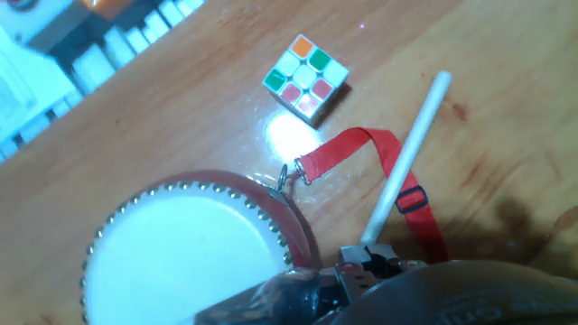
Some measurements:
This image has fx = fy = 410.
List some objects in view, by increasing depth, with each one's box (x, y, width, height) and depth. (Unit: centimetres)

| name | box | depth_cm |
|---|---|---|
| white drum | [80, 181, 213, 144] | 29.8 |
| rubik's cube | [263, 34, 86, 92] | 35.5 |
| red strap | [300, 127, 150, 135] | 39.4 |
| white keyboard | [0, 0, 204, 163] | 43.2 |

